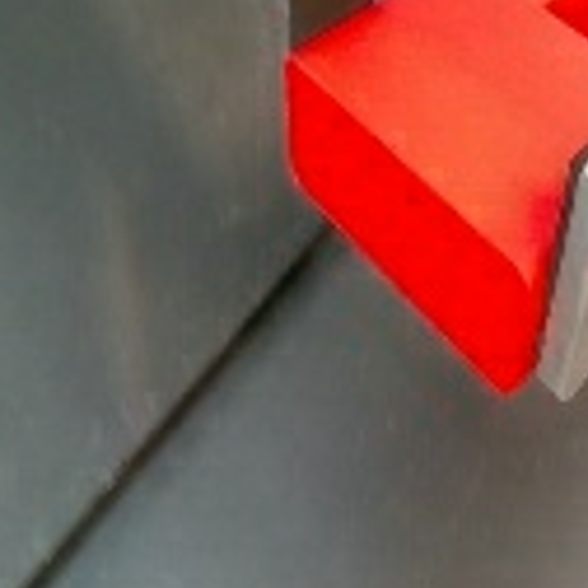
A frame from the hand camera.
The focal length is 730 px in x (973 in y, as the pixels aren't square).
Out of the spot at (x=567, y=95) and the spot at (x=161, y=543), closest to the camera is the spot at (x=567, y=95).
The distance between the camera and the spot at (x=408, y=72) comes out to 150 millimetres.
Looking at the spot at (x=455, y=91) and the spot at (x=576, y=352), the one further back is the spot at (x=455, y=91).
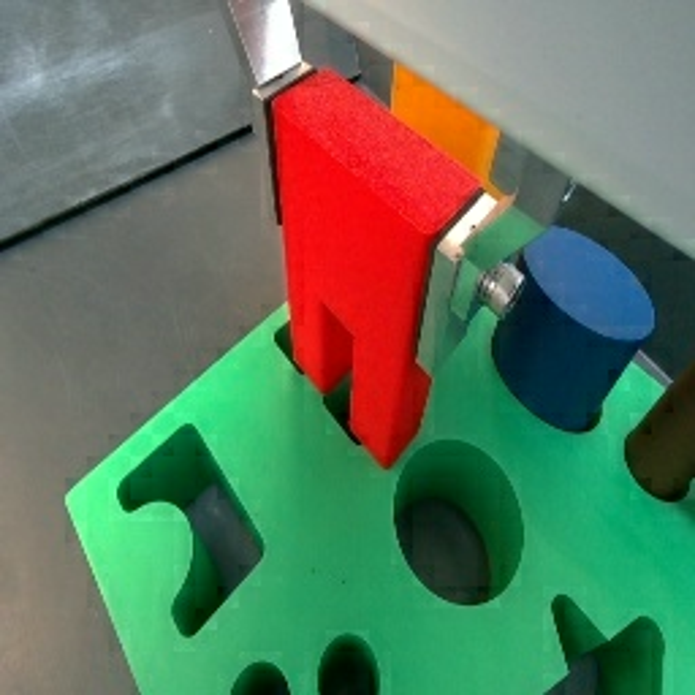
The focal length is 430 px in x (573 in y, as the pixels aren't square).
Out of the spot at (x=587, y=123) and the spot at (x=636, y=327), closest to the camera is the spot at (x=587, y=123).
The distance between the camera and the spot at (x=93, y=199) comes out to 341 millimetres.
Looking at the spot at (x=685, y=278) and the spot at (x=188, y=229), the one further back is the spot at (x=188, y=229).
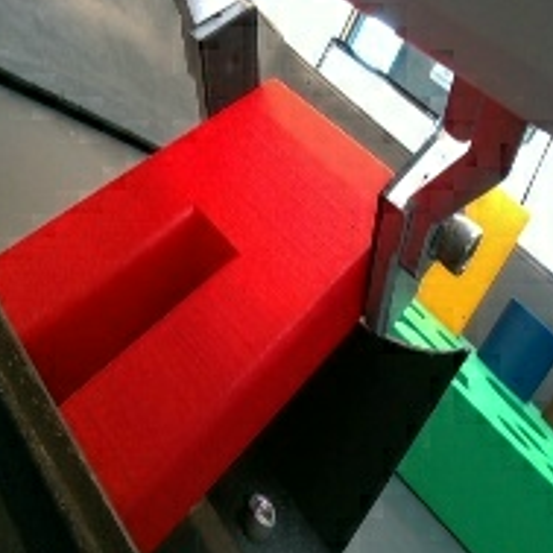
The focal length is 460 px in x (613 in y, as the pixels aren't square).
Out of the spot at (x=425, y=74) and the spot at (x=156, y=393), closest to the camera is the spot at (x=156, y=393).
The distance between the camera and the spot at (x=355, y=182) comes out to 140 millimetres.
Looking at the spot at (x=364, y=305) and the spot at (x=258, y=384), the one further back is the spot at (x=364, y=305).
